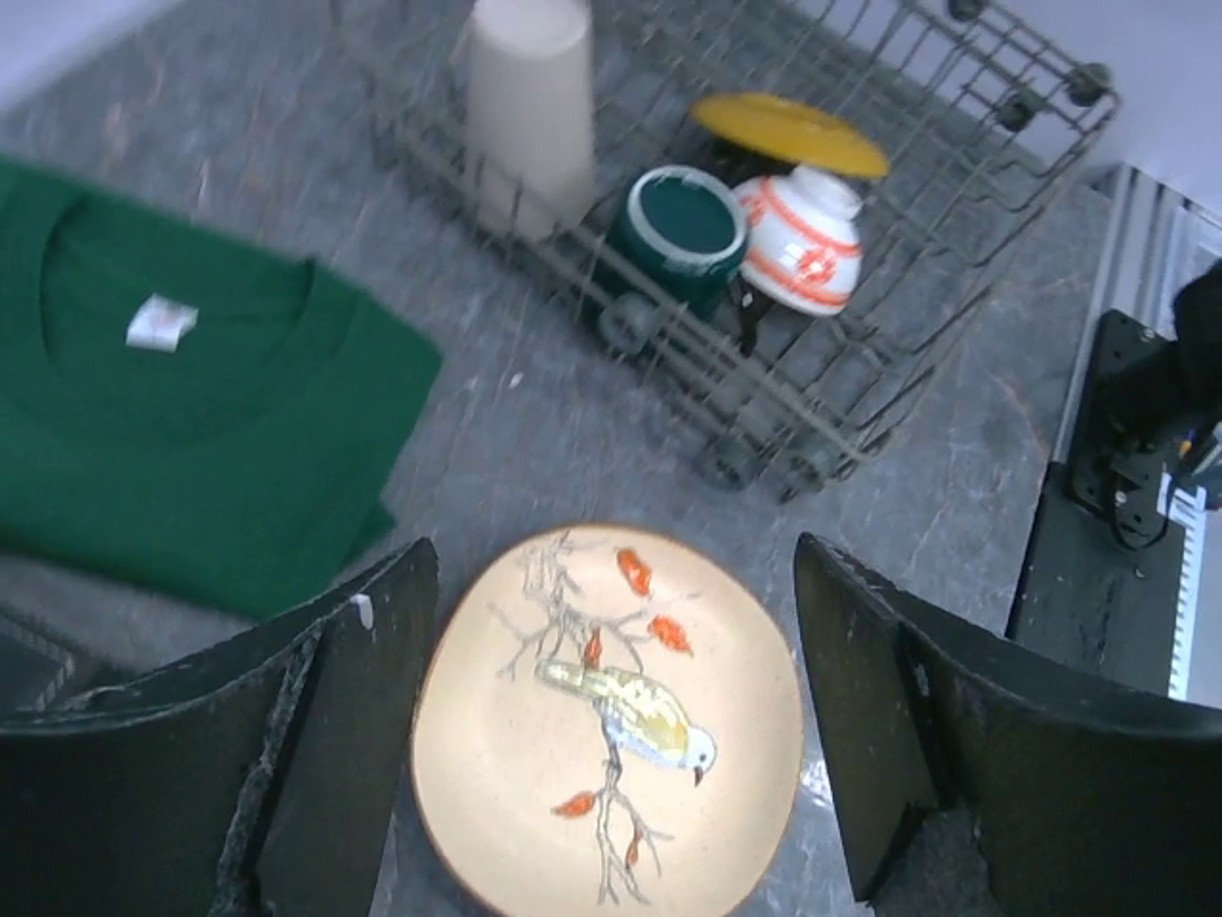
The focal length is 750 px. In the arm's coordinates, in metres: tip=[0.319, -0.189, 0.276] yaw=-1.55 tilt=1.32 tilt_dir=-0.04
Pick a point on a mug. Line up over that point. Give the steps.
Mug: pixel (686, 228)
Where the gripper would land: (514, 709)
Error right in the picture: about 0.076 m
Error up in the picture: about 0.249 m
Picture right, in the arm's axes = (cos(yaw), sin(yaw)) = (cos(-1.55), sin(-1.55)) = (0.021, -1.000)
Picture up, in the arm's axes = (-sin(yaw), cos(yaw)) = (1.000, 0.021)
Move = error right * picture right + error up * picture up = 0.076 * (0.021, -1.000) + 0.249 * (1.000, 0.021) = (0.251, -0.071) m
New position = tip + move = (0.319, -0.189) + (0.251, -0.071) = (0.570, -0.260) m
Distance to move = sqrt(0.251^2 + (-0.071)^2) = 0.261 m
Already lined up (within 0.02 m)? 0.261 >= 0.02, so no
